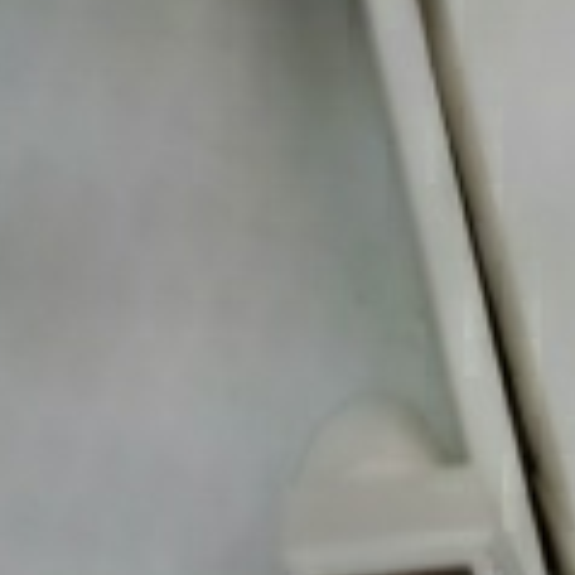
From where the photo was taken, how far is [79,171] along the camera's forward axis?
0.457ft

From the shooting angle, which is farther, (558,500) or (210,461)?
(210,461)

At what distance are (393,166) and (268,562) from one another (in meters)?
0.048

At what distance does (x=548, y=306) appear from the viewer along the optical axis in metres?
0.111

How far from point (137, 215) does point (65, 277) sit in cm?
1.4

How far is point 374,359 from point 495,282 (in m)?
0.032

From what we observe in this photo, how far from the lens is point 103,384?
0.142 meters

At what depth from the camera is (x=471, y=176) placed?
0.365 feet

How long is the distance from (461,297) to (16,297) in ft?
0.261

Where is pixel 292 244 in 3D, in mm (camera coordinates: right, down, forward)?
(1, -4, 139)

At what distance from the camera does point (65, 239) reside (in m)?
0.140

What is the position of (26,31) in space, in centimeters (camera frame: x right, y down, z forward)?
(-4.5, -2.5, 13.8)

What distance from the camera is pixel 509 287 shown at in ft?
0.365

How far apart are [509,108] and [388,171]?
31mm

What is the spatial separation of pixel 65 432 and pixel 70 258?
0.71 inches

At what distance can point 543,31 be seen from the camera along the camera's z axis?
0.108 m

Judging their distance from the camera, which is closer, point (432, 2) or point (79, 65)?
point (432, 2)

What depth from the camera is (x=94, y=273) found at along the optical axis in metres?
0.141

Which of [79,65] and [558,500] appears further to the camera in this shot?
[79,65]

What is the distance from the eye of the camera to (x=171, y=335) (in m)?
0.141

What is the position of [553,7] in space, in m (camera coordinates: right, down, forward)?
(0.038, -0.023, 0.107)
